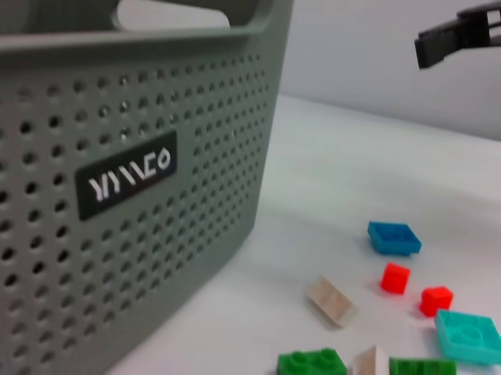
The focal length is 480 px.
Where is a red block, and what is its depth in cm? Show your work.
Location: (395, 276)
Edges: (391, 291), (399, 265)
Size in pixels = √((399 − 391)² + (291 − 265)²) = 27 px
Physical size ≈ 1.8 cm
Distance from the camera = focal length × physical size / size in pixels = 480 × 1.8 / 27 = 32.0 cm
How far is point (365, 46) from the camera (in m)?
0.787
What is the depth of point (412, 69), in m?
0.767
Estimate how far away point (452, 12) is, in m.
0.717
